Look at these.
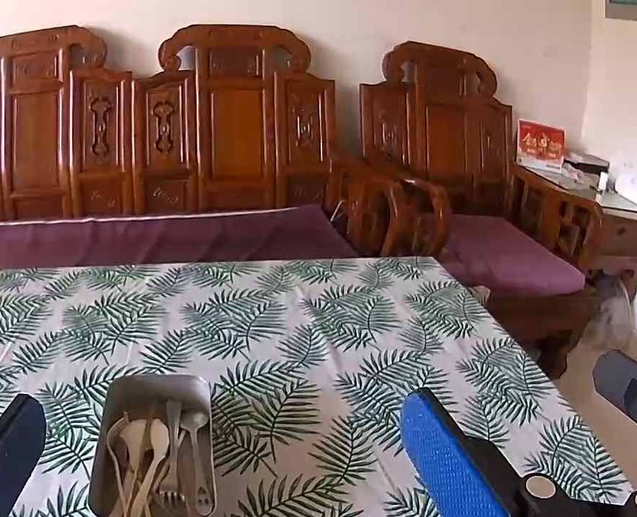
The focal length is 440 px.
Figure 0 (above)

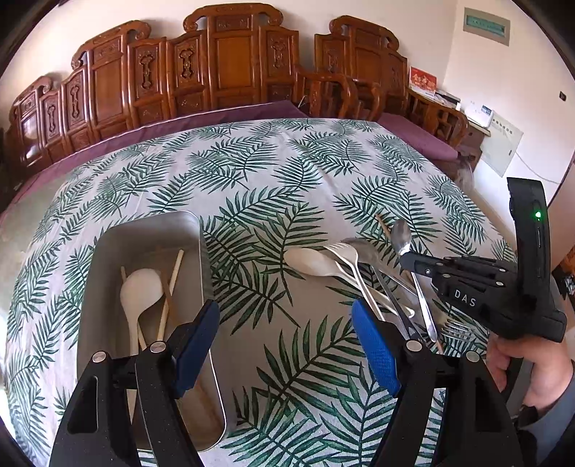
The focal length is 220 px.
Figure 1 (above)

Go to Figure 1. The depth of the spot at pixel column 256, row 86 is 97.6cm.
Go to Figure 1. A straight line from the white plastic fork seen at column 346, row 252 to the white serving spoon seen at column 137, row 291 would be 21.5cm long.
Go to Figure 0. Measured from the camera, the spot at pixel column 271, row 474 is 44.7cm away.
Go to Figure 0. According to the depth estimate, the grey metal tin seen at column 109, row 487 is 37.9cm from the camera.
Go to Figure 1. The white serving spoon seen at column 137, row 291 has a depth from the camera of 17.1cm.
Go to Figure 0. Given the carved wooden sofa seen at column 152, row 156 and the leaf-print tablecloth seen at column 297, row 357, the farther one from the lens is the carved wooden sofa.
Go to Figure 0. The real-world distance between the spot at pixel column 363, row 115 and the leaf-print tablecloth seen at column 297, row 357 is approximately 113.9cm.
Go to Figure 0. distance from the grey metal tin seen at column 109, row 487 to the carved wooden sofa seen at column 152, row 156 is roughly 120.6cm
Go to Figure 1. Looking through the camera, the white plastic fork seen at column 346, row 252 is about 22.6cm away.
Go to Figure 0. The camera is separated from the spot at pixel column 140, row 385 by 48.7cm.
